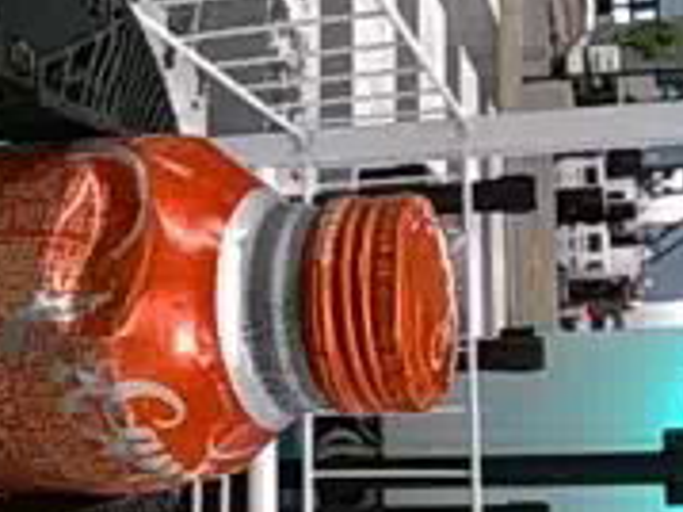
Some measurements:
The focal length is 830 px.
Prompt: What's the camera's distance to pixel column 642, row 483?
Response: 113.8 centimetres

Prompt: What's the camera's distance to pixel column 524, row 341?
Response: 148.9 centimetres

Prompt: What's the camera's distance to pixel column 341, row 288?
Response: 13.8 centimetres

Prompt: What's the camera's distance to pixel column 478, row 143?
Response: 36.3 centimetres

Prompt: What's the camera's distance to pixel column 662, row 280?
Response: 786.9 centimetres

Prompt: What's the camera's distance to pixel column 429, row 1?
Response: 445.5 centimetres

